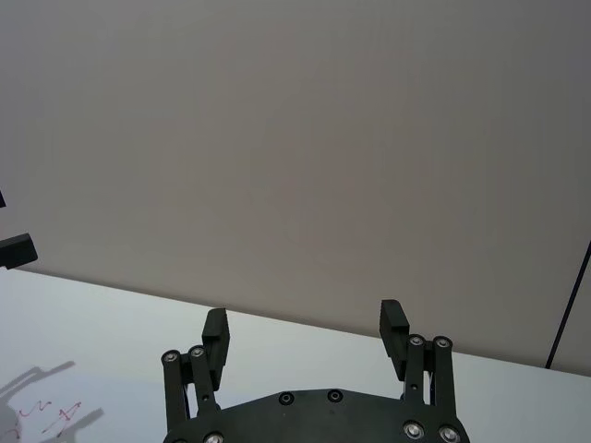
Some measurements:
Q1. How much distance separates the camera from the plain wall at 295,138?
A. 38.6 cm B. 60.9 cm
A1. A

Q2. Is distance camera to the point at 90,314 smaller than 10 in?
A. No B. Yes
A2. A

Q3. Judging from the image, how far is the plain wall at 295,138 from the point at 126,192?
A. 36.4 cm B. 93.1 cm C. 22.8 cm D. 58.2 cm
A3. C

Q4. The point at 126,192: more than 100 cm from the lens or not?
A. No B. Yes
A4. A

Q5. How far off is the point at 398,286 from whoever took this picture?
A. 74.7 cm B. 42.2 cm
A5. B

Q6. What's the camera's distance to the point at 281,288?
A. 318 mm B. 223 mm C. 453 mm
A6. C

